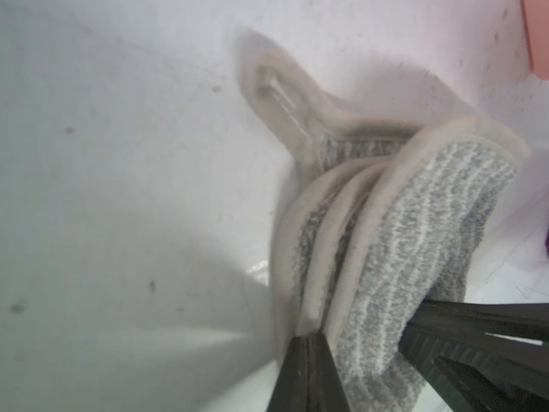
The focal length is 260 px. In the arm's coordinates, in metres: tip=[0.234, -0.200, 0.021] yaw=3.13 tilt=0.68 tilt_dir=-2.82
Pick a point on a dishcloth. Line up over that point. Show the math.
Dishcloth: pixel (437, 225)
Where the gripper would land: (284, 336)
Error right in the image ≈ 0.056 m
Error up in the image ≈ 0.037 m
Image right, in the arm's axes = (cos(yaw), sin(yaw)) = (cos(3.13), sin(3.13)) = (-1.000, 0.012)
Image up, in the arm's axes = (-sin(yaw), cos(yaw)) = (-0.012, -1.000)
Move = error right × image right + error up × image up = 0.056 × (-1.000, 0.012) + 0.037 × (-0.012, -1.000) = (-0.056, -0.036) m
Goal = tip + move = (0.234, -0.200) + (-0.056, -0.036) = (0.178, -0.236) m
Distance to move = √((-0.056)² + (-0.036)²) = 0.067 m
Lined up before the move (within 0.02 m)? 0.067 ≥ 0.02, so no
